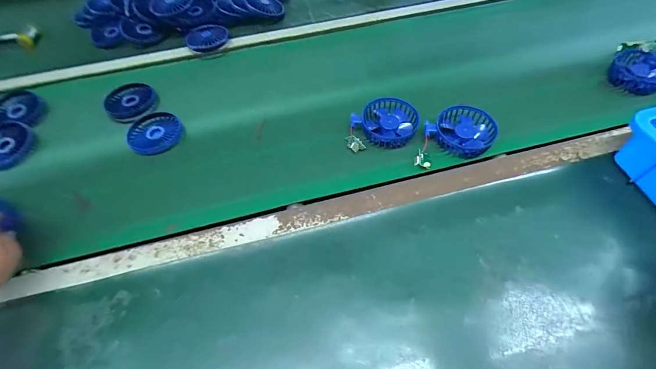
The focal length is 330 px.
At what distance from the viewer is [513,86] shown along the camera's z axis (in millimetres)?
654

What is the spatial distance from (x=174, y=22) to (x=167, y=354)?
0.62m

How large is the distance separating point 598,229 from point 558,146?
0.455ft

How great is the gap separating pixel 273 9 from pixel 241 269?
57.5cm

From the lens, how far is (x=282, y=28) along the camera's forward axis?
0.70 m

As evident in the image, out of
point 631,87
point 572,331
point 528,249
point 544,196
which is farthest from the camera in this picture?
point 631,87

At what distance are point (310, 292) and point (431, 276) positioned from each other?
0.15m

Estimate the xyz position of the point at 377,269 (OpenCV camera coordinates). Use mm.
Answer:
(60, 104, 401)

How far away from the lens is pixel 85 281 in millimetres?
399

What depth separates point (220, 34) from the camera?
26.32 inches

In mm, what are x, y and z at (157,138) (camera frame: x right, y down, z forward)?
(-274, -74, 528)

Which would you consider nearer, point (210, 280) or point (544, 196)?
point (210, 280)

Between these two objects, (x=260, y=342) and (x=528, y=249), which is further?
(x=528, y=249)

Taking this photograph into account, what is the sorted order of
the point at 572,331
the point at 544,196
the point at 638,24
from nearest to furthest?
the point at 572,331, the point at 544,196, the point at 638,24

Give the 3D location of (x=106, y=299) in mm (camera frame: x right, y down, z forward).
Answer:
(-259, 134, 382)

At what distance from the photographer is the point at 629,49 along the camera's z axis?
61.2 cm

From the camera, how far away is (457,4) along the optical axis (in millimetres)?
740

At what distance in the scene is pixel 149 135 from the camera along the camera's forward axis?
0.53 m

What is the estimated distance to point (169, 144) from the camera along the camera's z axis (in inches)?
20.73

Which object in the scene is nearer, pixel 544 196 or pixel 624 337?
pixel 624 337

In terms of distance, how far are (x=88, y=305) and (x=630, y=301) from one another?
2.064 feet

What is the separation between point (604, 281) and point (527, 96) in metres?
0.38

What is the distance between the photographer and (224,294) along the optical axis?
37.7 cm
